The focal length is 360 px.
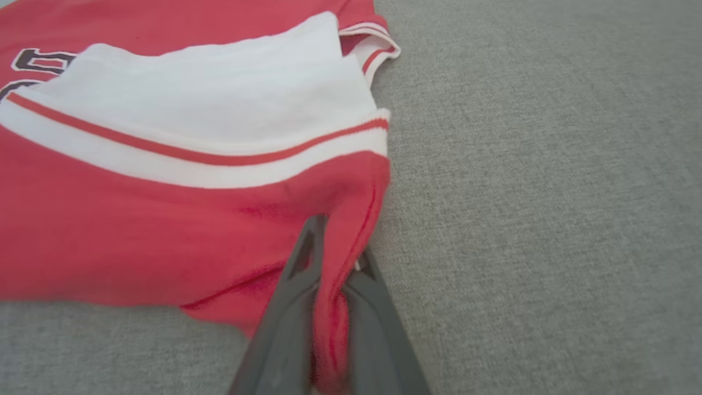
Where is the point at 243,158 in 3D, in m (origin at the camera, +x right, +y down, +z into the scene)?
(-0.037, -0.014, 0.123)

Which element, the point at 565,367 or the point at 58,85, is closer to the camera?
the point at 565,367

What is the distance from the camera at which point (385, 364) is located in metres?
0.061

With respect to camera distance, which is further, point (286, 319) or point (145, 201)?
point (145, 201)

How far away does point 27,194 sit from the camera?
120 mm

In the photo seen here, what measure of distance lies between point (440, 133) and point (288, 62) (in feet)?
0.237

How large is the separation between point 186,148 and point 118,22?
0.139 metres

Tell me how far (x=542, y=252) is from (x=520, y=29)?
13.4cm

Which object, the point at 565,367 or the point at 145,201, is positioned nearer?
the point at 565,367

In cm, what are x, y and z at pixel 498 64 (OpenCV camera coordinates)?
(6.9, -6.2, 16.9)

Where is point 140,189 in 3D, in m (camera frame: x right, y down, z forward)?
(-0.071, -0.003, 0.119)

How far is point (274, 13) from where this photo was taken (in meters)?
0.201

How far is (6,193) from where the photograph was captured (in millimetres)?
121

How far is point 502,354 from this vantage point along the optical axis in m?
0.093

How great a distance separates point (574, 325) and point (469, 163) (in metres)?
0.063

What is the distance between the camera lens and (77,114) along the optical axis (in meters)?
0.138

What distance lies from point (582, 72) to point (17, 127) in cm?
24.1

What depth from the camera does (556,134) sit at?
13.9 cm

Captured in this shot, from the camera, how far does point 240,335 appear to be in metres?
0.101

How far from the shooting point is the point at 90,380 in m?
0.095

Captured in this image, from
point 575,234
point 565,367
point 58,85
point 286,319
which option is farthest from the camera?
point 58,85

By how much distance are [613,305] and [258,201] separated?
10.9cm

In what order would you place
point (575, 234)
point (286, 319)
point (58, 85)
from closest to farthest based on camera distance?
point (286, 319)
point (575, 234)
point (58, 85)
